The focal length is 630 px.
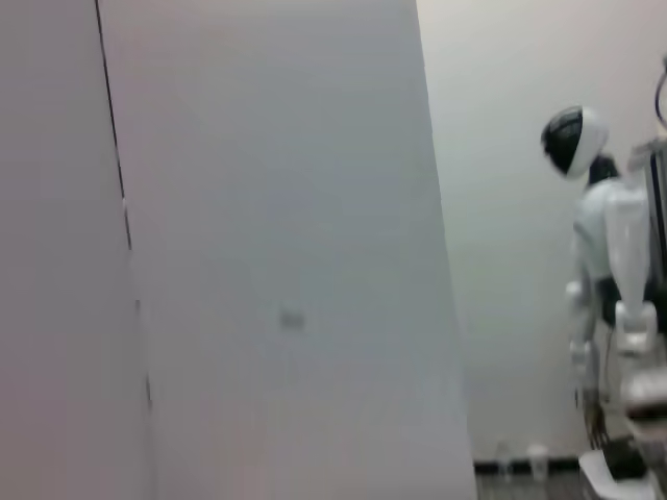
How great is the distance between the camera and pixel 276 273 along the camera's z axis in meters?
0.796

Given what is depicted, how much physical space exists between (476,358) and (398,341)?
195.7cm

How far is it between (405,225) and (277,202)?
6.37 inches

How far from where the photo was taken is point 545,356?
8.521ft

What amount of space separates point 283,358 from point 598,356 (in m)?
1.680

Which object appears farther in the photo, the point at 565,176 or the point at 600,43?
the point at 600,43

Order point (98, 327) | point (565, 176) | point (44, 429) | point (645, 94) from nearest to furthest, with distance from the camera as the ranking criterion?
point (44, 429)
point (98, 327)
point (565, 176)
point (645, 94)

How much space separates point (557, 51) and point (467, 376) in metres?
1.359

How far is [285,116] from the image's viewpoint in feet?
2.584

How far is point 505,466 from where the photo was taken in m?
2.714

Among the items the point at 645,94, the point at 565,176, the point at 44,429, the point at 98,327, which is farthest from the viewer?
the point at 645,94

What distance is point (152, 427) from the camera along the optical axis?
825 millimetres

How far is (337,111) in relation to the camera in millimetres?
780

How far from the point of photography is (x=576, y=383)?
2245mm

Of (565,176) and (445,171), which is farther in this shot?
(445,171)

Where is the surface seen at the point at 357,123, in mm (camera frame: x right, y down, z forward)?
(39, -159, 779)

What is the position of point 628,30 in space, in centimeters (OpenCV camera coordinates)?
(115.2, -84.7, 244.1)

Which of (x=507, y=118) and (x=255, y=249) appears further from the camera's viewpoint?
(x=507, y=118)

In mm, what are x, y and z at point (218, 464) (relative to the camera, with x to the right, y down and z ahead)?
(-138, 271, 816)

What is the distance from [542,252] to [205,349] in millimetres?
2040

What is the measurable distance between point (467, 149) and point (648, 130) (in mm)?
689

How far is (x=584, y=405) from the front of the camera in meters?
2.227

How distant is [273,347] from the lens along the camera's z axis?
0.800m
